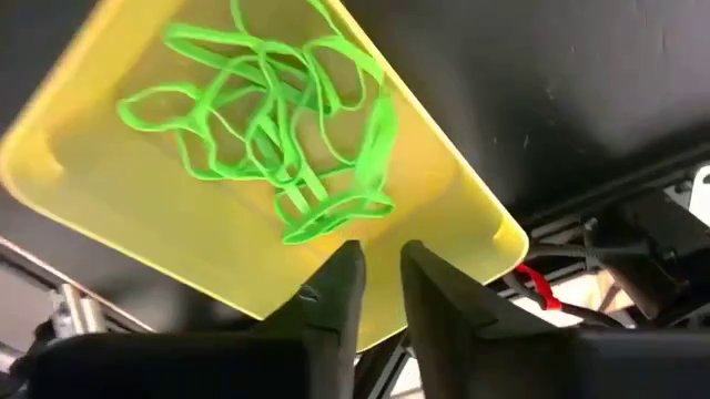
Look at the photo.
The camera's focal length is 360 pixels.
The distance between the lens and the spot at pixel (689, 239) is 18.8 centimeters.
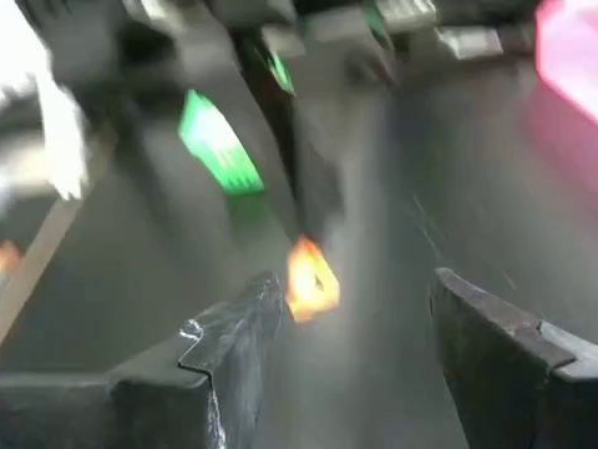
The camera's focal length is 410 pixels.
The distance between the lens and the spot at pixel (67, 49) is 15.6 centimeters.
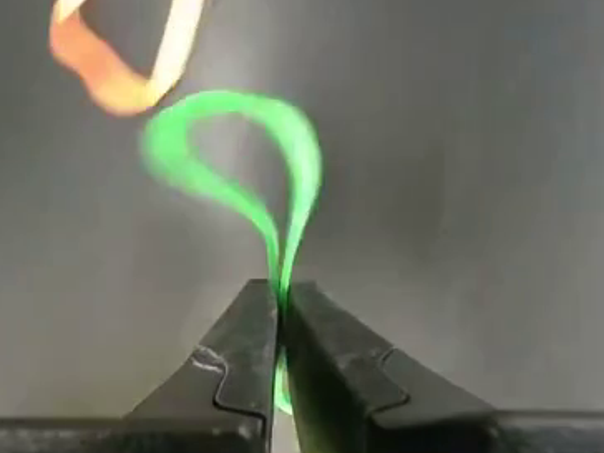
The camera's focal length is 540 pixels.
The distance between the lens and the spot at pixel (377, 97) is 19.8 centimeters.
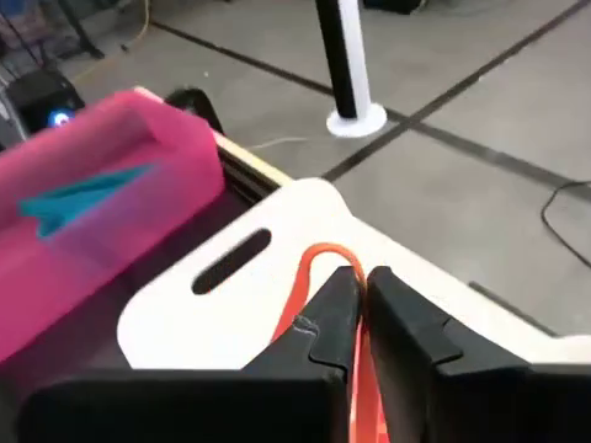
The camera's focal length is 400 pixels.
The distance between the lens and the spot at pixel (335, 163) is 174.3 centimeters.
